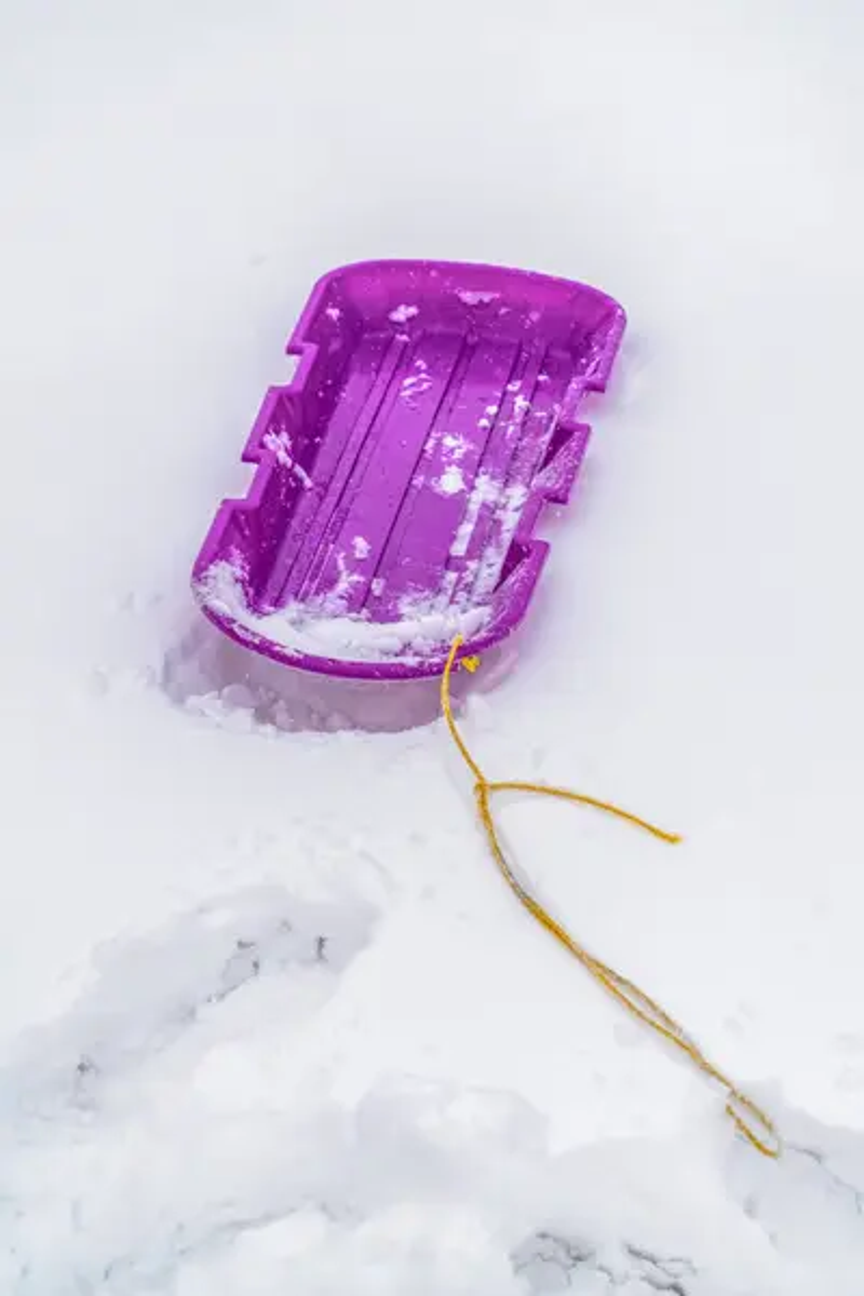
What's the camera depth reading for the yellow rope seen at (592, 964), in m? roughly 2.32 m
What's the camera depth reading for the purple sled seen at (409, 465), in m? roughly 2.84 m
What's the camera depth reading for the spot at (292, 63), in m? roughly 3.36 m
